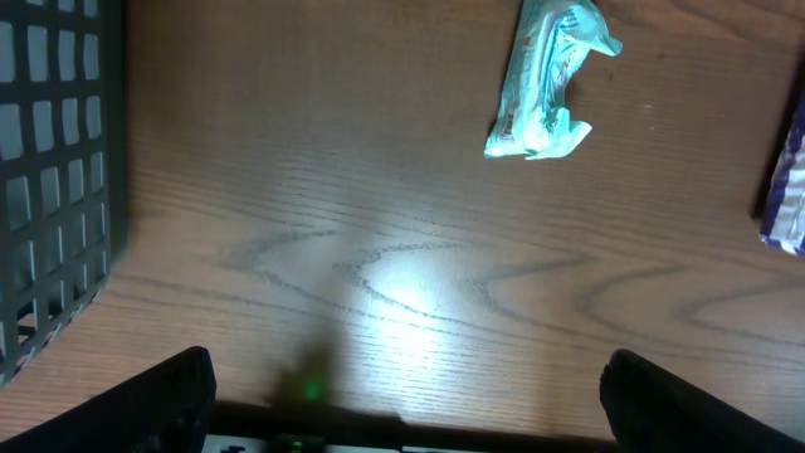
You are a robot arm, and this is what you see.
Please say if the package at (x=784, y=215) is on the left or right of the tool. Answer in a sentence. The package at (x=784, y=215) is positioned to the gripper's right.
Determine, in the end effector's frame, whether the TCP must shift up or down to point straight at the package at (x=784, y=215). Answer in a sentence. In gripper coordinates, the vertical direction toward the package at (x=784, y=215) is down.
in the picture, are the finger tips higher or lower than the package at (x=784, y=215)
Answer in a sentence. In the picture, the finger tips appear lower than the package at (x=784, y=215).
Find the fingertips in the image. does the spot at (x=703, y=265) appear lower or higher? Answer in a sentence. In the image, the spot at (x=703, y=265) appears higher than the fingertips.
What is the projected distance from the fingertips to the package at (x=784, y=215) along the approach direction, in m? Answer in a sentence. The approach depth from the fingertips to the package at (x=784, y=215) is about 0.210 m.
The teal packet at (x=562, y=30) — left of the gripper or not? no
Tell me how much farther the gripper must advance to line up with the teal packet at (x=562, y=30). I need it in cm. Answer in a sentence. The forward distance from the fingertips along the approach axis to the teal packet at (x=562, y=30) is 20.4 cm.
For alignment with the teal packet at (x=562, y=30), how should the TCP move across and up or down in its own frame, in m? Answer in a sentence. The sideways and vertical offset from the gripper's axis to the teal packet at (x=562, y=30) is 0.096 m to the right and 0.071 m up.
